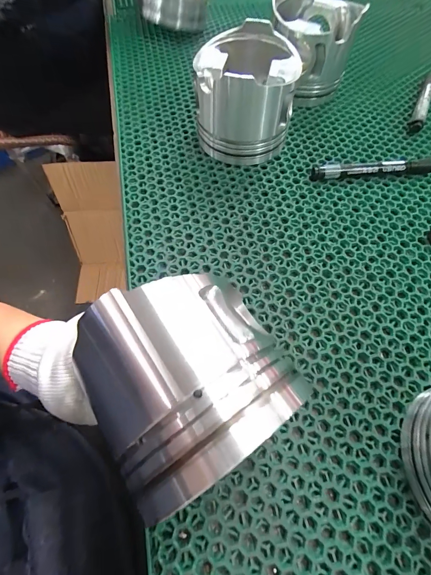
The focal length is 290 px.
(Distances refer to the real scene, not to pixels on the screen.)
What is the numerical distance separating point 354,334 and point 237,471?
0.146 meters

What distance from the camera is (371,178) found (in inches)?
12.97

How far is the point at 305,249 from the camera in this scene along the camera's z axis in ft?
0.961

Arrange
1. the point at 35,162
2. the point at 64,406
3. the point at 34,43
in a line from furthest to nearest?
1. the point at 35,162
2. the point at 34,43
3. the point at 64,406

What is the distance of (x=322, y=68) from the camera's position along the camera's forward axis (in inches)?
13.50

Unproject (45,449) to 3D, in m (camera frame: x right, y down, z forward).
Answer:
(-0.177, 0.168, 0.315)

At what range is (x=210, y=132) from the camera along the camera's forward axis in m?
0.330

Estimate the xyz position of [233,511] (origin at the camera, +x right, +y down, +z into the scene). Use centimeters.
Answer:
(1.3, 15.3, 20.8)

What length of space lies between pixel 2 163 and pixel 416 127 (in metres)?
1.401

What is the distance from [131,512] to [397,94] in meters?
0.648

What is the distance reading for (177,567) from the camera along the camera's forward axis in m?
0.195

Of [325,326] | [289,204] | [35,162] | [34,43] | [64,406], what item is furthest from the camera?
[35,162]

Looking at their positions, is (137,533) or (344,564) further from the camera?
(137,533)

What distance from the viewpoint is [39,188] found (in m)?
1.119

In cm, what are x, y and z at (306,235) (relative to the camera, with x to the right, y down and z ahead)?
(9.5, -5.6, 30.0)

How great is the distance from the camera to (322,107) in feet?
1.256

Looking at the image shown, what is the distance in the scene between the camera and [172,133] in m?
0.368

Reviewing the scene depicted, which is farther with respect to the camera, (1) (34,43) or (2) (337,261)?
(1) (34,43)

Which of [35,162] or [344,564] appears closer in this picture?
[344,564]

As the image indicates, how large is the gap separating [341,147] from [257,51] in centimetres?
14.8

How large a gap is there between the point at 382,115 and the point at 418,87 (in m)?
0.095

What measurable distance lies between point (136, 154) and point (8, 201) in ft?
3.685

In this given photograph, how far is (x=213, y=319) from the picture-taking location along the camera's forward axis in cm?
15.8
